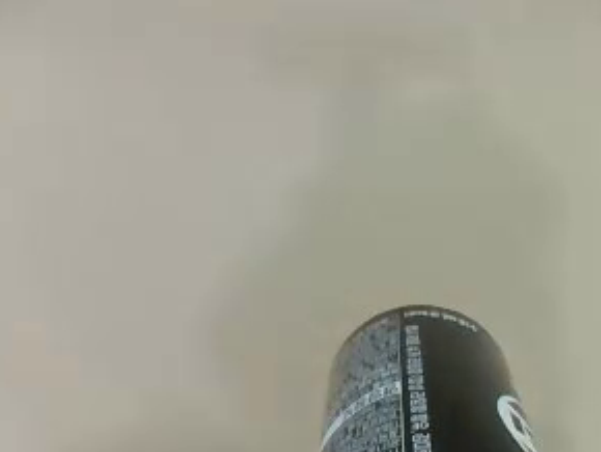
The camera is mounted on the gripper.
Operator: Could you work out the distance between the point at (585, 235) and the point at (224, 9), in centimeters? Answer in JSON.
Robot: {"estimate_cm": 18.6}
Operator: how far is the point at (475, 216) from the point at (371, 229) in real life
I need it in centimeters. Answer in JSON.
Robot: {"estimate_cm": 4.5}
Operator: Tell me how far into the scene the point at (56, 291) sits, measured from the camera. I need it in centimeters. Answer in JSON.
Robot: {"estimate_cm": 32.4}
